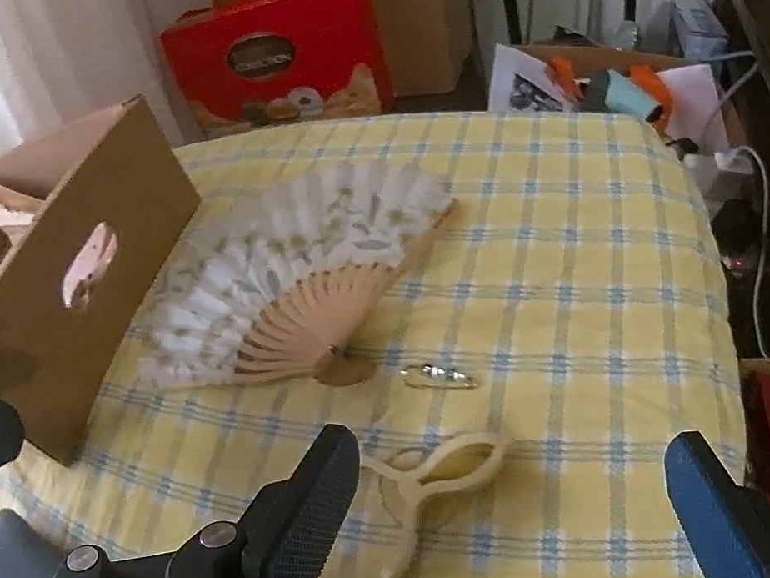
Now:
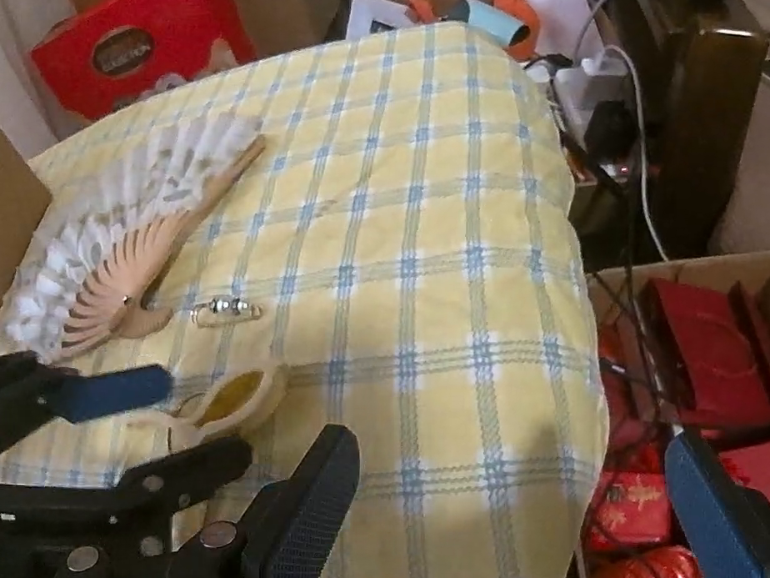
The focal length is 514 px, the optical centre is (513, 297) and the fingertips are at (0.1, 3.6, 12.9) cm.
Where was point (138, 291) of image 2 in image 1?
[340, 339]
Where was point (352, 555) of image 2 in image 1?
out of view
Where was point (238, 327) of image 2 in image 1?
[451, 393]
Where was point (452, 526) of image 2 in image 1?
out of view
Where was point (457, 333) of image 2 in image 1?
[659, 430]
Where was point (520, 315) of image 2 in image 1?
[707, 421]
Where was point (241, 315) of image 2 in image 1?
[455, 383]
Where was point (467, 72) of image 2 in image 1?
[651, 177]
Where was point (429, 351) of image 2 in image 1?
[636, 443]
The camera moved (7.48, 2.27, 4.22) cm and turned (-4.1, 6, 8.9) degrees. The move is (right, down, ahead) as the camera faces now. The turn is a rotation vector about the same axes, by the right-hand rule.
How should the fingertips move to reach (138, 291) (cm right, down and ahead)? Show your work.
Same point in image 1: (340, 339)
Lens distortion: too large to triangulate
Depth by eye ≈ 21.4 cm
Right of the camera ≈ -19.4 cm
Down from the camera ≈ -0.3 cm
From the fingertips = (right, down, depth) - fingertips = (-19.4, -0.3, 21.4) - (0.1, 3.6, 12.9) = (-19.5, -3.9, 8.5) cm
Between the fingers? no
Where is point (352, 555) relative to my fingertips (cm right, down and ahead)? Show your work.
Same point in image 1: out of view, so can't triangulate
Depth by eye ≈ 15.4 cm
Right of the camera ≈ -5.5 cm
Down from the camera ≈ 8.8 cm
From the fingertips = (right, down, depth) - fingertips = (-5.5, 8.8, 15.4) - (0.1, 3.6, 12.9) = (-5.6, 5.2, 2.5) cm
Between the fingers? no
